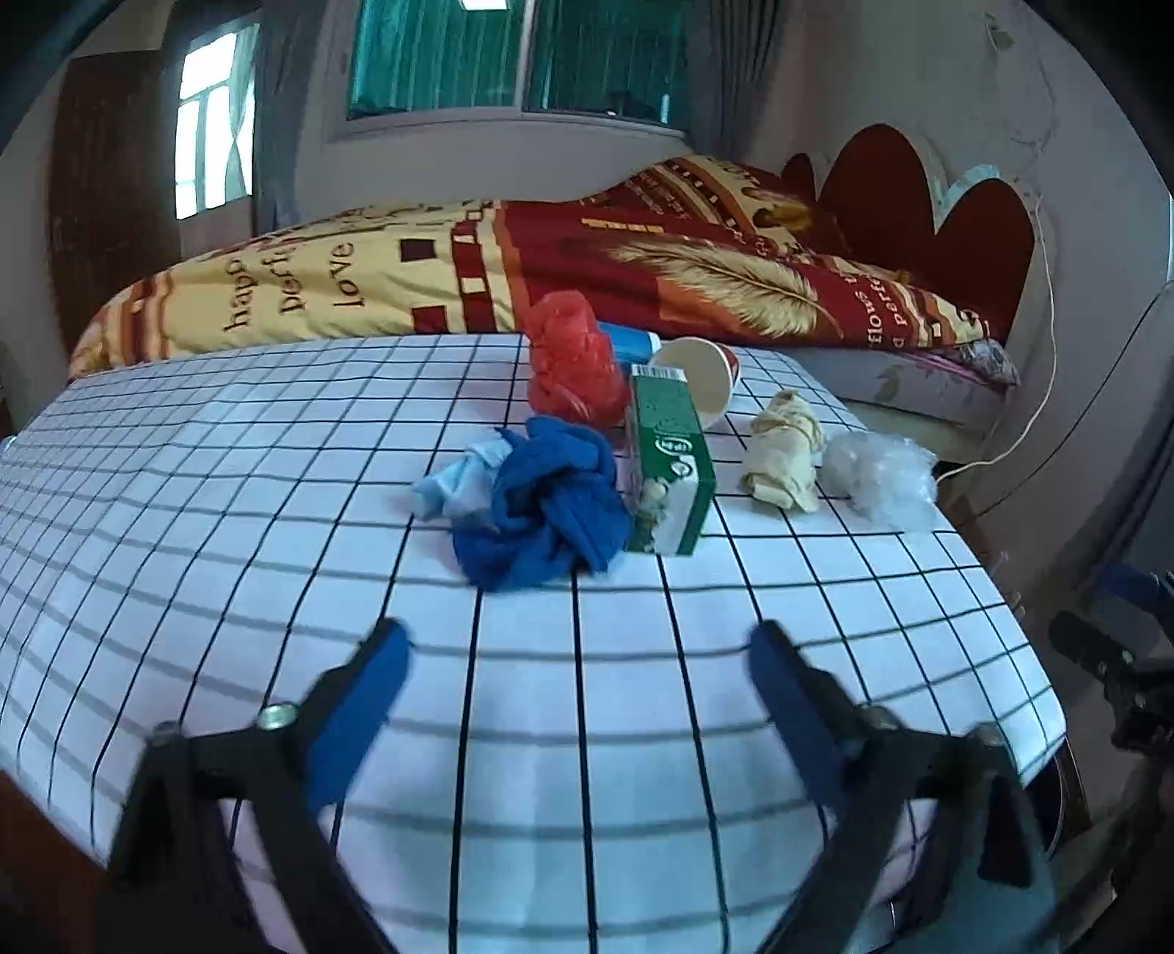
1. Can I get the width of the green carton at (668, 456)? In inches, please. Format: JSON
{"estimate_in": 1.6}
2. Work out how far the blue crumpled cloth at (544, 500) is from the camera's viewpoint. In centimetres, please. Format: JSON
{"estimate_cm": 20.1}
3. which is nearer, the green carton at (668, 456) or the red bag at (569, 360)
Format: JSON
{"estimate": "green carton"}
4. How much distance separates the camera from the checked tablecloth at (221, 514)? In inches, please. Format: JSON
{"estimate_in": 9.0}
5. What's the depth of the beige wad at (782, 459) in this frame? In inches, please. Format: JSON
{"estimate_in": 10.1}
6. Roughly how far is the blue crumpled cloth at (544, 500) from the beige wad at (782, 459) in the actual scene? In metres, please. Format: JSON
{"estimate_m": 0.156}
